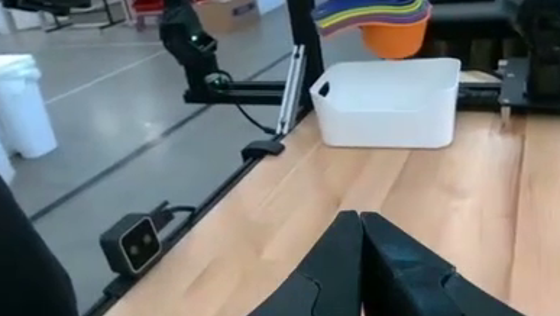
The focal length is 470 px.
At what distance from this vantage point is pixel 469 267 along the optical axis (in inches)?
15.91

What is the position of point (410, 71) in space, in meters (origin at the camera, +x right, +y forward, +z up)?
(0.184, 0.649, 0.121)

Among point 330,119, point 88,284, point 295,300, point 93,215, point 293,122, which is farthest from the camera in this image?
point 93,215

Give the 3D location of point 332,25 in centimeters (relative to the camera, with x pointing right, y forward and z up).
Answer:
(6.3, 55.3, 15.8)

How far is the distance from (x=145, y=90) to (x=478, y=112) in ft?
11.587

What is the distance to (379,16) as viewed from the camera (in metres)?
0.551

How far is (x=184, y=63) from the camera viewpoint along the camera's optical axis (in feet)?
2.853

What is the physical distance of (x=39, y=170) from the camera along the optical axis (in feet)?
9.270

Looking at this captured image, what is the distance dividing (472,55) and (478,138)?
0.469 m

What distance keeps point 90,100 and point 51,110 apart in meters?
0.293

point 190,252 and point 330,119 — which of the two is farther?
point 330,119

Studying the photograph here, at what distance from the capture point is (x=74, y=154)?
2.961 m

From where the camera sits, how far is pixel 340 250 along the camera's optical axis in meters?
0.083

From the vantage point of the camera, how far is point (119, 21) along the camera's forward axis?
6122 millimetres

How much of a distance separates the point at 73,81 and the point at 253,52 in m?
1.715

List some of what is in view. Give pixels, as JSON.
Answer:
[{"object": "basket", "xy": [391, 106]}]

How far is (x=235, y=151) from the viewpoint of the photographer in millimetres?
2594

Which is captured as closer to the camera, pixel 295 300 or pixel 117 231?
pixel 295 300
